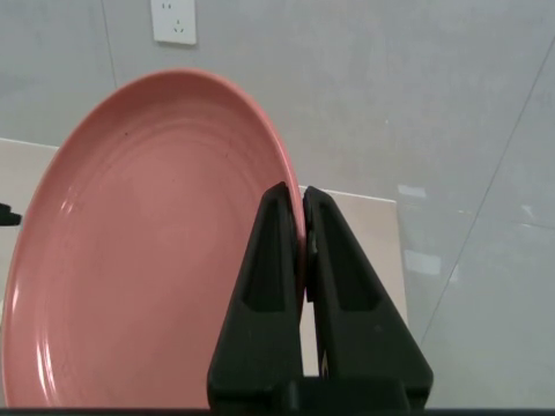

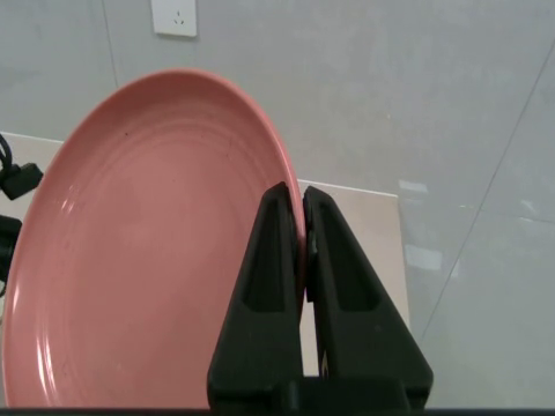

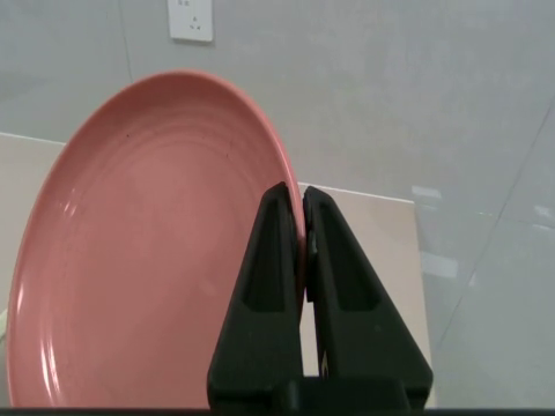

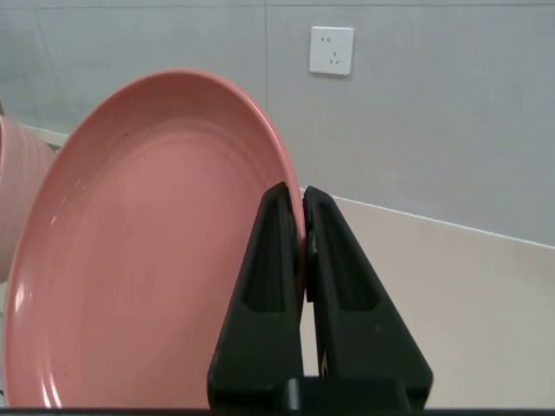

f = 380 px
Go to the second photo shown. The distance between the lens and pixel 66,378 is 16.9 cm.
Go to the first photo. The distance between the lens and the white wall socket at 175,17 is 68.1 cm.
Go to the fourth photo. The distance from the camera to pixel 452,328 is 51.6 cm.
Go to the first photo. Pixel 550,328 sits 88.5 cm from the camera.
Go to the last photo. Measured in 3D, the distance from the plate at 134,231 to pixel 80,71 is 116.3 cm.
